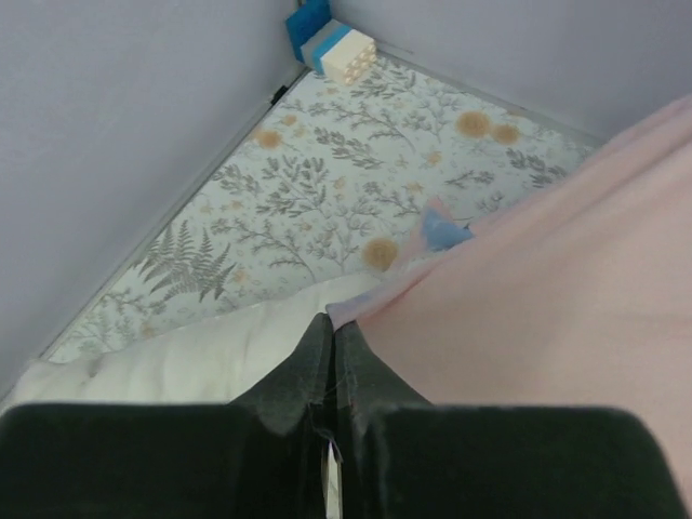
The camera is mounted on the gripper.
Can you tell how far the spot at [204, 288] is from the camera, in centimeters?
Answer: Depth: 53.8 cm.
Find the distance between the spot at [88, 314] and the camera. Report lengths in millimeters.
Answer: It's 548 mm away.
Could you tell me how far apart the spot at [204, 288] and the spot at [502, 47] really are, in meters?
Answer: About 0.430 m.
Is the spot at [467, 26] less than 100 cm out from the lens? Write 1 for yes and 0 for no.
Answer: 1
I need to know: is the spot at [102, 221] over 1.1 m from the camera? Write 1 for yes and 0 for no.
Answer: 0
